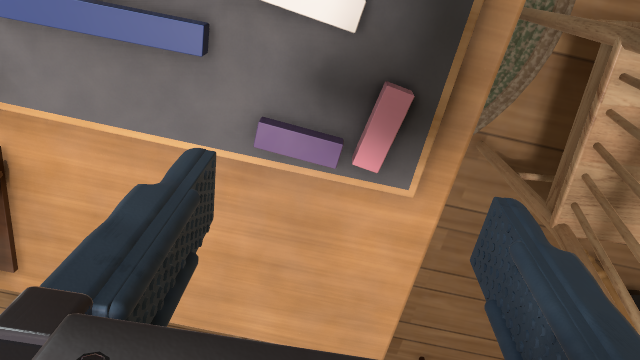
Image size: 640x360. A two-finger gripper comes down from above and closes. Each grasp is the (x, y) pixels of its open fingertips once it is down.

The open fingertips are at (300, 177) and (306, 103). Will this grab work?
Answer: Yes

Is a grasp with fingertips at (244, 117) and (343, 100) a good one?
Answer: No

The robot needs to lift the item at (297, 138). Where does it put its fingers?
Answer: [[293, 164], [305, 116]]

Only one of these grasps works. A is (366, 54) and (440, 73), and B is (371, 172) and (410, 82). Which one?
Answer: B

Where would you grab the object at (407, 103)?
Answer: [[355, 117], [405, 136]]

